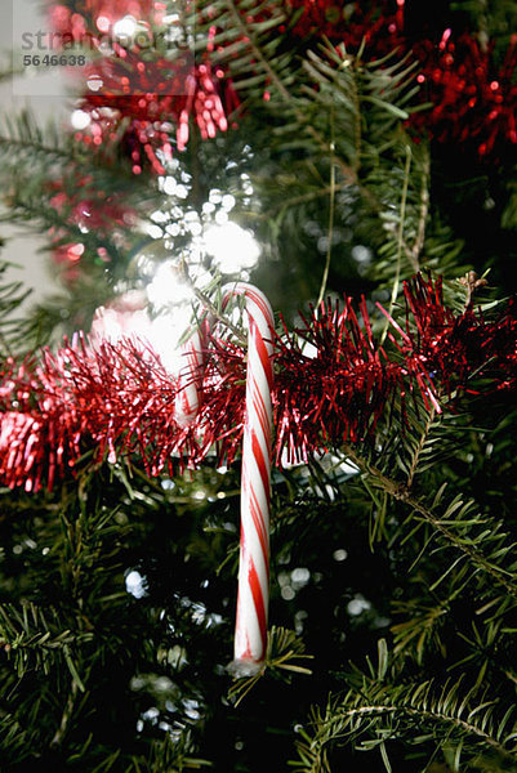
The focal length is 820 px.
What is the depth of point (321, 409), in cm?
31.0
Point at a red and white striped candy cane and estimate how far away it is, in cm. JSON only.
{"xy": [254, 483], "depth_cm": 30.6}
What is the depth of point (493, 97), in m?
0.415
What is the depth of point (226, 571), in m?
0.411
